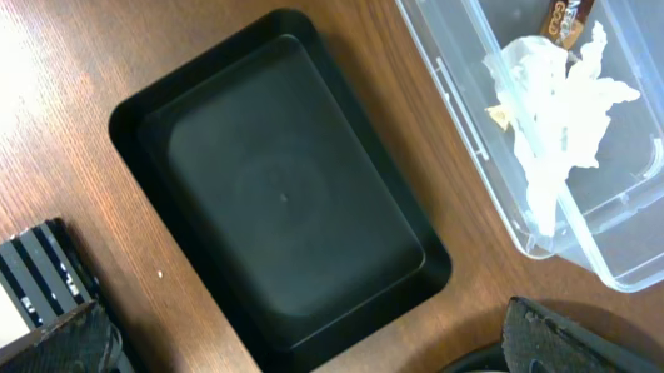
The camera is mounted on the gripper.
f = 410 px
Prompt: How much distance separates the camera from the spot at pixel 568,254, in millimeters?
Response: 379 millimeters

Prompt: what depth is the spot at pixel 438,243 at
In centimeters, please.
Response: 36.7 centimeters

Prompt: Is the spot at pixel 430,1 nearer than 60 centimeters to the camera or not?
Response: yes

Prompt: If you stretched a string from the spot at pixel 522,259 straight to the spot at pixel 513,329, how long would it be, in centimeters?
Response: 34.0 centimeters

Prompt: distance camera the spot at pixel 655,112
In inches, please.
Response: 15.7 inches

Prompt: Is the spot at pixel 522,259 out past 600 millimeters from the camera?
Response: no

